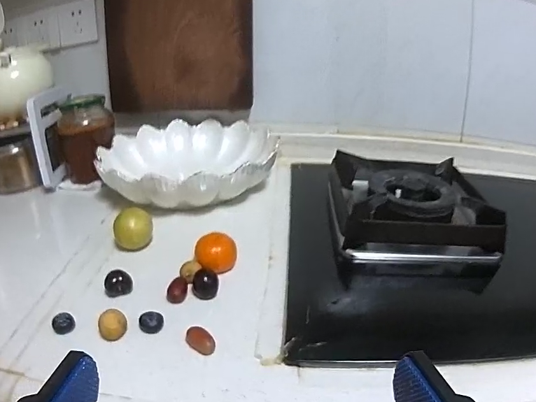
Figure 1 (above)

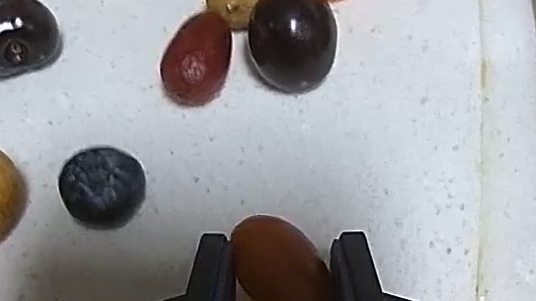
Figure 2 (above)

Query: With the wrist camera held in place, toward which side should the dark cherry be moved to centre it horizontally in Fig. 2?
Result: right
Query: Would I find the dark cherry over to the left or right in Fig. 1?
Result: left
